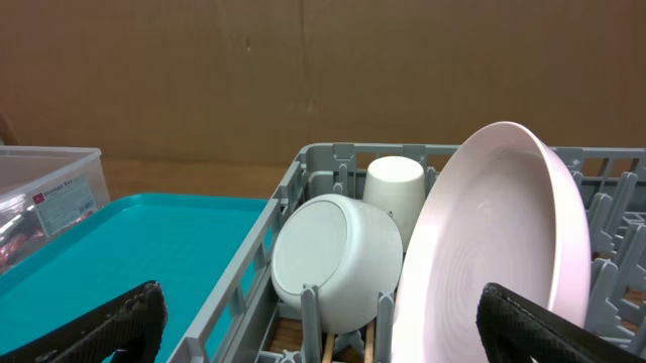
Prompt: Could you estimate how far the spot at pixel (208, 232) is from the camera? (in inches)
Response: 17.8in

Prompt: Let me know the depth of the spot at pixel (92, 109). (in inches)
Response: 28.0in

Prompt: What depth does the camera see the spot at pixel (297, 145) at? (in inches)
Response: 25.1in

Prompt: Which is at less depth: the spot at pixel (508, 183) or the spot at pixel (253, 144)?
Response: The spot at pixel (508, 183)

